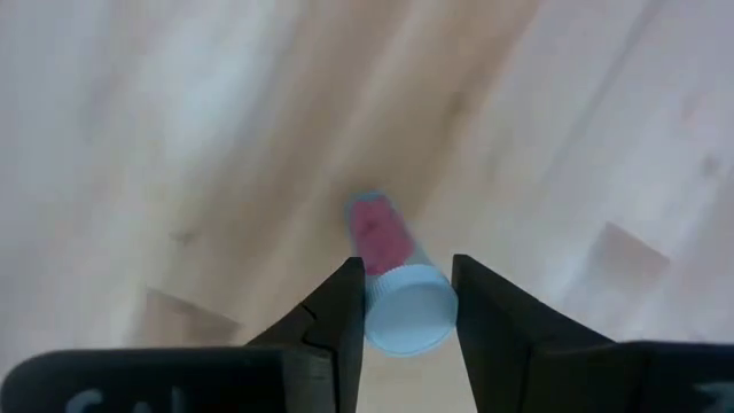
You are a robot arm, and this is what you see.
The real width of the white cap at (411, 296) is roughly 23 mm.
